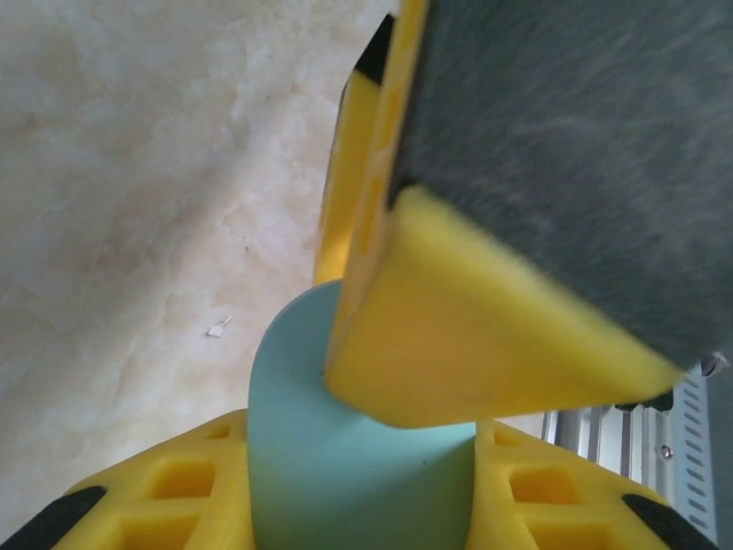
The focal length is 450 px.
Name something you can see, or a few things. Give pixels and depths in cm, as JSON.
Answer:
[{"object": "light-blue oval charging case", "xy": [344, 458], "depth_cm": 7.4}]

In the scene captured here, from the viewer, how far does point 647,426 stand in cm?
33.5

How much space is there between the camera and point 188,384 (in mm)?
224

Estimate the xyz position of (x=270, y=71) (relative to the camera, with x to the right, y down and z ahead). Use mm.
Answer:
(-64, -151, 328)

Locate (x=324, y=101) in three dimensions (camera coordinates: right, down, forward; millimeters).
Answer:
(-26, -133, 337)

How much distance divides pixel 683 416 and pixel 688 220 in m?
0.406

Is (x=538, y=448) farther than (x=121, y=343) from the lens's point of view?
No

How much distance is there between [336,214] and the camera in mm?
112

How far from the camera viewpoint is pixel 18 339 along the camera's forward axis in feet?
0.667

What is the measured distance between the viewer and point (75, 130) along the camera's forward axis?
25.2 centimetres

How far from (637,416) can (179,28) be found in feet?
1.428

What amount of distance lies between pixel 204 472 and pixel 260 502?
1.0 cm

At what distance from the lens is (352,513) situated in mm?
73

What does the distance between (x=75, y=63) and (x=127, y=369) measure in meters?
0.191

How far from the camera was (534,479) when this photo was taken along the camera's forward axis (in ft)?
0.236

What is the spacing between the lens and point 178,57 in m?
0.300

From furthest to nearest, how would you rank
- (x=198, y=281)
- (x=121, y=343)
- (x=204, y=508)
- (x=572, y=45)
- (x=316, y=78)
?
(x=316, y=78), (x=198, y=281), (x=121, y=343), (x=204, y=508), (x=572, y=45)

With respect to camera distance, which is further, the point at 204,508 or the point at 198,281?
the point at 198,281
